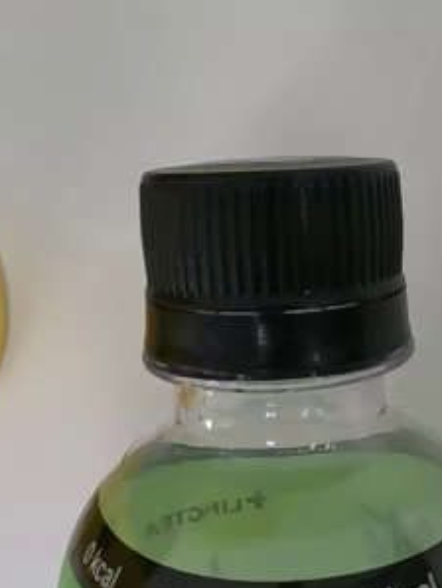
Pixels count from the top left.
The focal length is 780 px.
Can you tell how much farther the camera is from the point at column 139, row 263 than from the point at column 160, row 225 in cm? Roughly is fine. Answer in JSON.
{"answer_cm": 7}
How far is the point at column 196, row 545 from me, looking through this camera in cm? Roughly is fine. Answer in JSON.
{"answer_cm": 10}
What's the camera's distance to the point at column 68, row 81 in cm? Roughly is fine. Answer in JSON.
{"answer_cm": 18}
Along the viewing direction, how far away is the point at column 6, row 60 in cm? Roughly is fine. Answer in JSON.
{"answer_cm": 19}
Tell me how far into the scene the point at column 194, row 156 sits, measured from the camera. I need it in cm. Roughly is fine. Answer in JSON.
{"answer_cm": 17}
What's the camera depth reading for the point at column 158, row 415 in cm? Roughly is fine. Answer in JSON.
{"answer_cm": 18}
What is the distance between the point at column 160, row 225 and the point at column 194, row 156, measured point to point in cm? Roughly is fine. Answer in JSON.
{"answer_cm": 7}
